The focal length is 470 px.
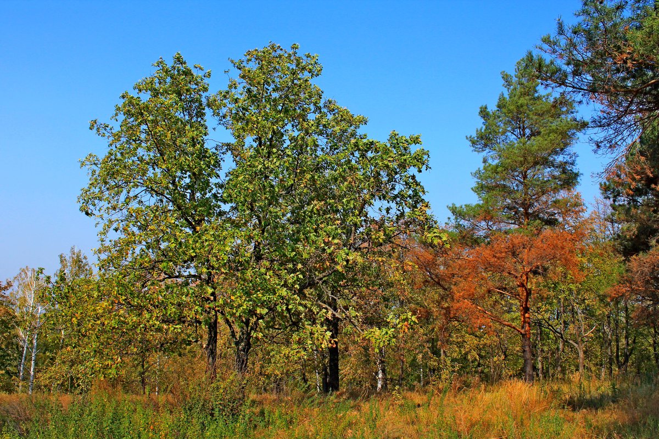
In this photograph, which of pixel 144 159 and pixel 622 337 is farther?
pixel 622 337

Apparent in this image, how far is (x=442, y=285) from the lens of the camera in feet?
84.7

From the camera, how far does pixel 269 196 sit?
12.3 meters

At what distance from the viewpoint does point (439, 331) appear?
2805cm

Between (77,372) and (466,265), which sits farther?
(466,265)

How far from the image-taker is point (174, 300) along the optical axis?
11156mm

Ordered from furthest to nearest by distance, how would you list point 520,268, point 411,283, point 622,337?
point 622,337 → point 411,283 → point 520,268

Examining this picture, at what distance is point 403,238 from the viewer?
16688 mm

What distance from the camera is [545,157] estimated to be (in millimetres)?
25391

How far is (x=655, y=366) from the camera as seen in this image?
25.1 metres

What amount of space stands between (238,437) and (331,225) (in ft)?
18.7

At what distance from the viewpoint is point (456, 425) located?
31.9 feet

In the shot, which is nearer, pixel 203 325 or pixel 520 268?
pixel 203 325

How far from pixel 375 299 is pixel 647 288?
37.2 ft

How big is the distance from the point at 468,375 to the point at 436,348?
1198 cm

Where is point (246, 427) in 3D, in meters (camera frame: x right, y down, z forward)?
(-1.68, 4.22, 9.50)

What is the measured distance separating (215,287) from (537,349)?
40011 millimetres

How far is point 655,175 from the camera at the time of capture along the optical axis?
60.8 feet

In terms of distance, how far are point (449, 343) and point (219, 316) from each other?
28.5m

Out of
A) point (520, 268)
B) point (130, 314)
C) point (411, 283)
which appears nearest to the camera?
point (130, 314)

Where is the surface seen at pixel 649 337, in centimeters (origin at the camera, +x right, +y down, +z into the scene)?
(3402, 1256, 4981)

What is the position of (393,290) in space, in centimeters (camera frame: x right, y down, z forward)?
(269, 296, 1970)

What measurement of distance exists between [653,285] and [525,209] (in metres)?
8.09
